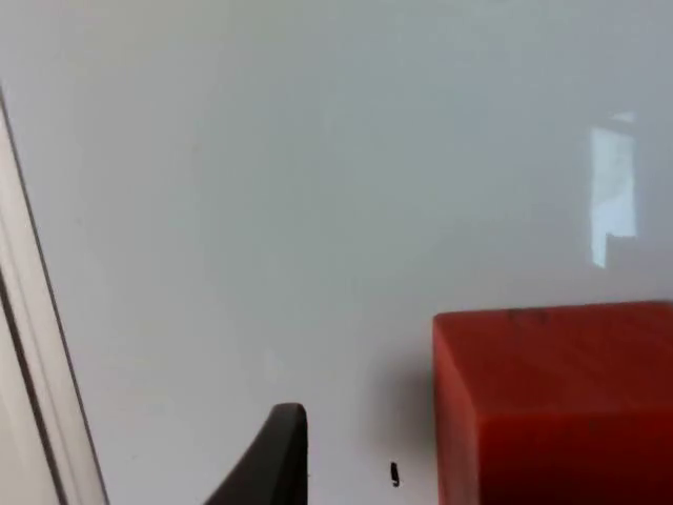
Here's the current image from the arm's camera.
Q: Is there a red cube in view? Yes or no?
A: Yes
